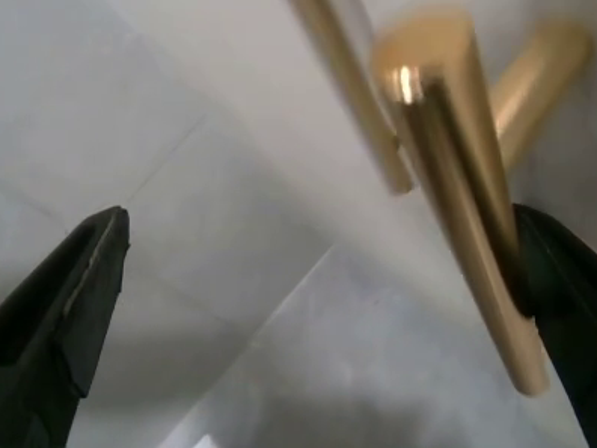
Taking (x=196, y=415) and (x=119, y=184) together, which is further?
(x=196, y=415)

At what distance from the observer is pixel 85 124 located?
18.29 inches

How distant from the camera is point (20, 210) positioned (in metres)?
0.48

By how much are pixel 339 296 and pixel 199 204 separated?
32.9cm

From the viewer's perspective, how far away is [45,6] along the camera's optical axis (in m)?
0.39

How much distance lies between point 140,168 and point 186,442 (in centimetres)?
53.8

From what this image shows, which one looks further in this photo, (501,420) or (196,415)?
(196,415)

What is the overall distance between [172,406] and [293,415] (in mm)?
198

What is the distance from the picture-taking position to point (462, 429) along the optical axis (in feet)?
2.14

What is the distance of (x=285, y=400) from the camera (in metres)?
0.79

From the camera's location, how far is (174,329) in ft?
2.30

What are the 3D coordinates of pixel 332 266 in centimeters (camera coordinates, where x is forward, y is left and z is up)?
(82.0, -5.6, -7.0)

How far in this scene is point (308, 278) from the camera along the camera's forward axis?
0.81 meters

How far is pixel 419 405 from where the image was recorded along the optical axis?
690mm

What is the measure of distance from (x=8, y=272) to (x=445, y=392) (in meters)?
0.57

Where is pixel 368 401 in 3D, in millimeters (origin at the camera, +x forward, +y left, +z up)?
(726, -103, -262)

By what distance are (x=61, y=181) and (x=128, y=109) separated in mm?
100

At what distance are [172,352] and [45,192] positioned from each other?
0.33 m

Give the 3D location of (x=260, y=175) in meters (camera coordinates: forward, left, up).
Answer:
(0.623, 0.048, 0.061)

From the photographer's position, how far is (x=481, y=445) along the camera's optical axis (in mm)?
631
